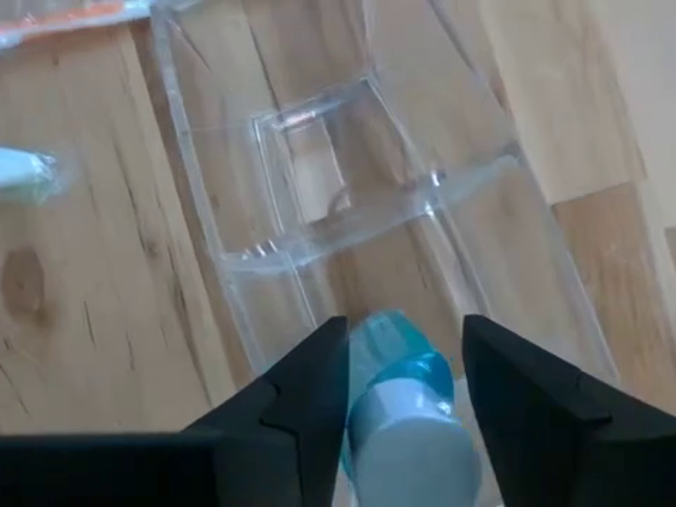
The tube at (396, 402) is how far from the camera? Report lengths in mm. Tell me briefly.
Approximately 84mm.
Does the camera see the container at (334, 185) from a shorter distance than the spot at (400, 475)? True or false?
false
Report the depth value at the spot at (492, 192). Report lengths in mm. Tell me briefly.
Estimated at 172mm.
